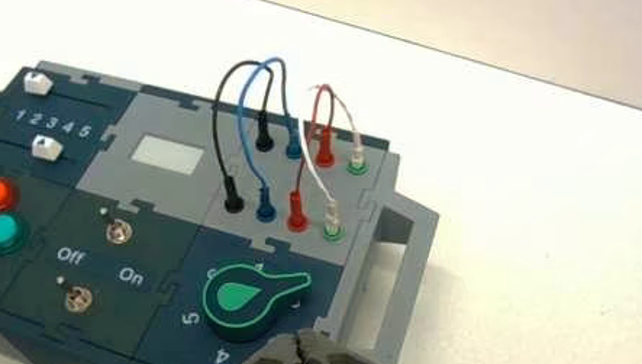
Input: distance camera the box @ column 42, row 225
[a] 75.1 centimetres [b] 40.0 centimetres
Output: [b]
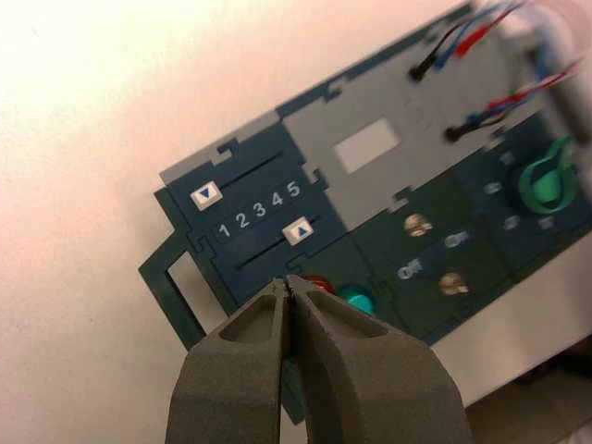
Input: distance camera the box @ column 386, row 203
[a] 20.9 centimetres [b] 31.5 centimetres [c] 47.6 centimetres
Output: [b]
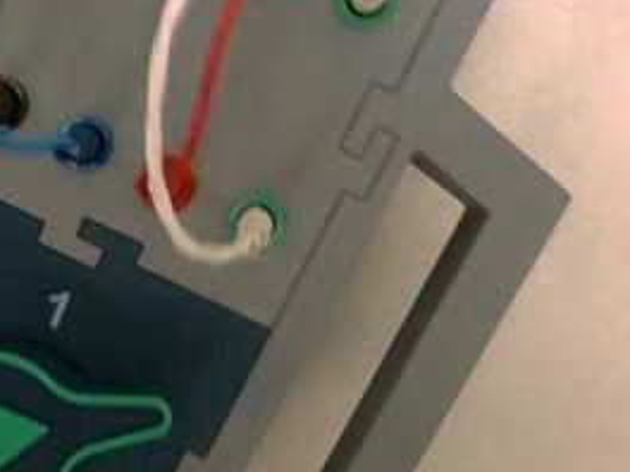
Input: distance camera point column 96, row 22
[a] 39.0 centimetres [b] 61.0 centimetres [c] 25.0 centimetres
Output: [c]
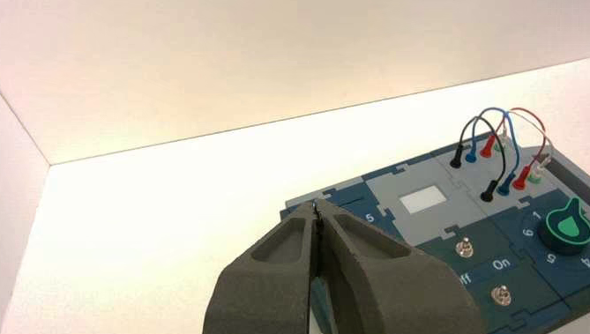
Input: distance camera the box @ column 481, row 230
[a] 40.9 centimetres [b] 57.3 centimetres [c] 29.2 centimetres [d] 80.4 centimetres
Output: [a]
